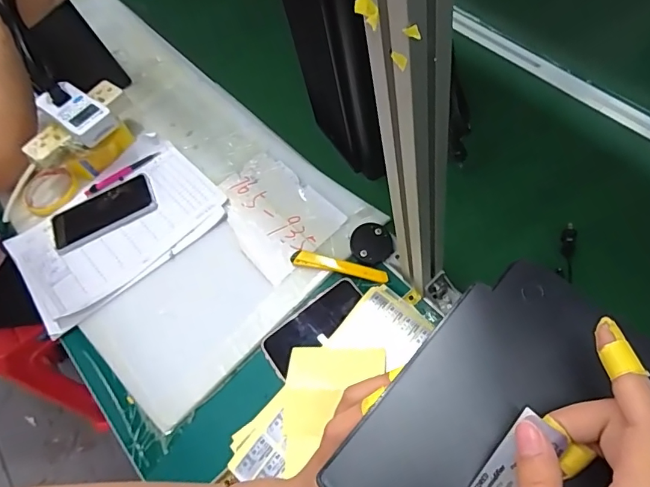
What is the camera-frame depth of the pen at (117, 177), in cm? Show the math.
Edges: (86, 194), (157, 155)
Real size parallel to the image plane ~ 13.6 cm
Apparent size = sqrt((157 - 86)**2 + (194 - 155)**2) = 81 px
Focal length ~ 460 px
Depth = focal length * real size / apparent size = 460 * 13.6 / 81 = 77.2 cm
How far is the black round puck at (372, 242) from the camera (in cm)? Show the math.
Edges: (349, 244), (394, 244)
Real size parallel to the image plane ~ 6.4 cm
Apparent size = 394 - 349 = 45 px
Depth = focal length * real size / apparent size = 460 * 6.4 / 45 = 65.4 cm
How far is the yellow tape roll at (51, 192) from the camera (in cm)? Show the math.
Edges: (26, 207), (71, 173)
Real size parallel to the image plane ~ 9.4 cm
Apparent size = sqrt((71 - 26)**2 + (207 - 173)**2) = 56 px
Depth = focal length * real size / apparent size = 460 * 9.4 / 56 = 77.2 cm
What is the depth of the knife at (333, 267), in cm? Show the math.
Edges: (292, 256), (388, 277)
Real size parallel to the image plane ~ 14.0 cm
Apparent size = sqrt((388 - 292)**2 + (277 - 256)**2) = 98 px
Depth = focal length * real size / apparent size = 460 * 14.0 / 98 = 65.7 cm
